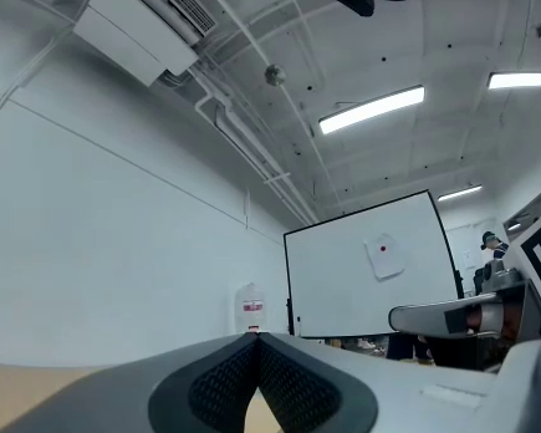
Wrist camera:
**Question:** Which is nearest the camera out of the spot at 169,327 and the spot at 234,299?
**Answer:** the spot at 169,327

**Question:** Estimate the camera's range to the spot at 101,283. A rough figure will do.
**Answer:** about 75 cm

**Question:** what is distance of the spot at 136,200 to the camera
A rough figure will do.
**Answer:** about 110 cm

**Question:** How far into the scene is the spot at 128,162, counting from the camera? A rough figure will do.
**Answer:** about 111 cm

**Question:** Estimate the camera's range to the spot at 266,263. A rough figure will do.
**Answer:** about 246 cm

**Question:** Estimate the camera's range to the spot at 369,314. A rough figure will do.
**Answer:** about 101 cm

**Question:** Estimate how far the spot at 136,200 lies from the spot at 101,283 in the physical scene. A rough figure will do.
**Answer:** about 59 cm

